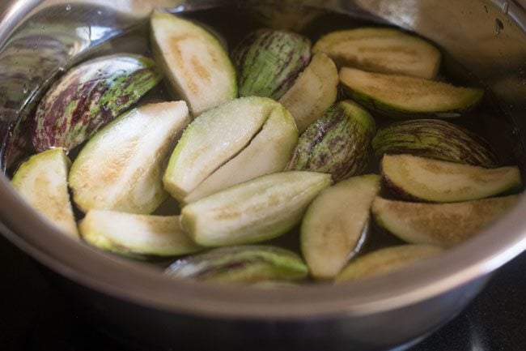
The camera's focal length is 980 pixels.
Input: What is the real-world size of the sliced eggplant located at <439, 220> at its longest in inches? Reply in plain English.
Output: 2.7 inches.
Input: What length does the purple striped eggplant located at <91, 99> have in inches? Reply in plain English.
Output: Approximately 3.2 inches.
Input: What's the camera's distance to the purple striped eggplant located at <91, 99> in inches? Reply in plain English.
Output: About 21.8 inches.
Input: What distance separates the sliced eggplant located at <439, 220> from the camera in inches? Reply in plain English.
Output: Around 19.0 inches.
